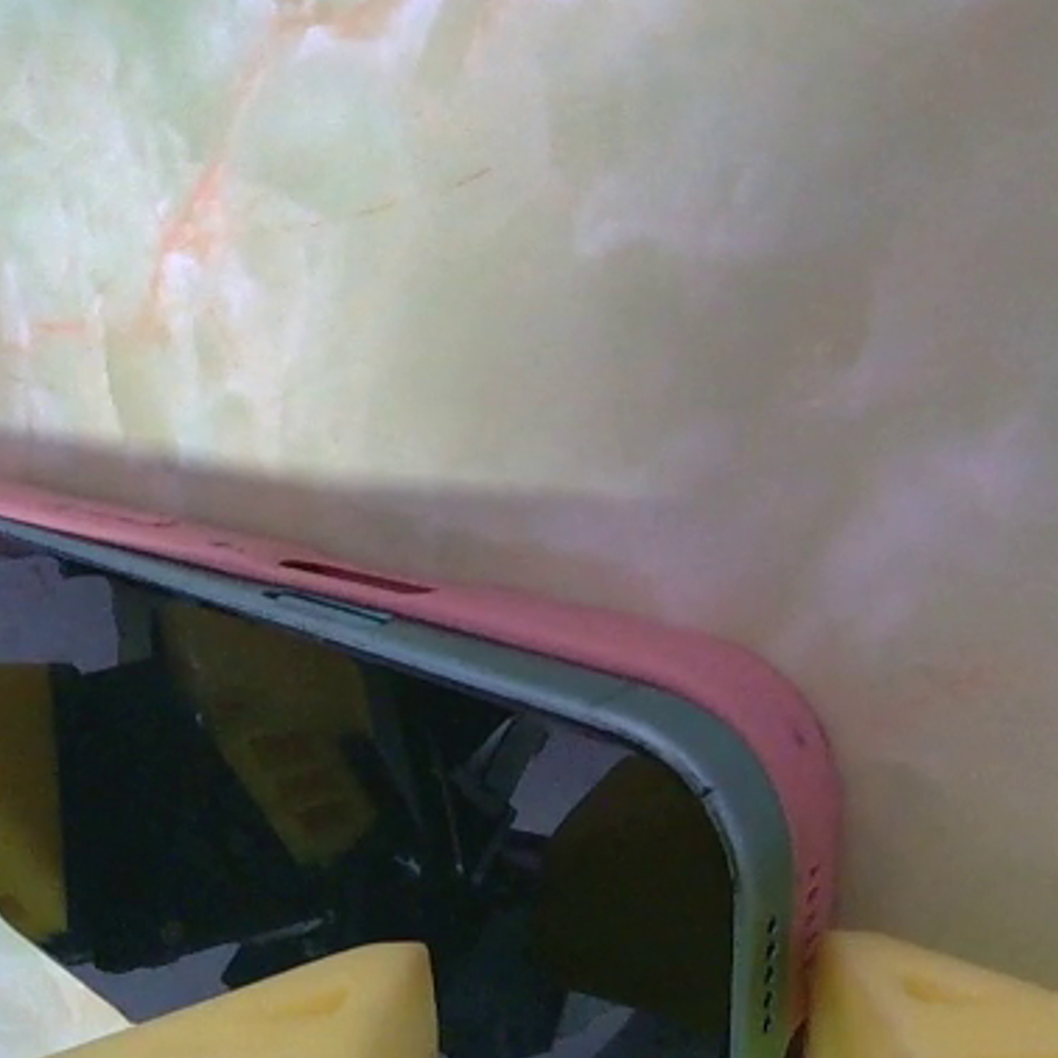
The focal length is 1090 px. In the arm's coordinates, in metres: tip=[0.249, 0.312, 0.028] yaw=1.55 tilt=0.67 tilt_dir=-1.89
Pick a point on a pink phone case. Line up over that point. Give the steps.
Pink phone case: pixel (712, 673)
Going straight down, the gripper lands at: (624, 991)
Offset right in the image ≈ 0.003 m
Offset up in the image ≈ 0.027 m
Image right, in the arm's axes = (cos(yaw), sin(yaw)) = (cos(1.55), sin(1.55)) = (0.021, 1.000)
Image up, in the arm's axes = (-sin(yaw), cos(yaw)) = (-1.000, 0.021)
Move = offset right × image right + offset up × image up = 0.003 × (0.021, 1.000) + 0.027 × (-1.000, 0.021) = (-0.027, 0.004) m
Goal = tip + move = (0.249, 0.312) + (-0.027, 0.004) = (0.222, 0.316) m
Length of the move = √((-0.027)² + 0.004²) = 0.027 m
Lined up before moving (within 0.02 m)? 0.027 ≥ 0.02, so no
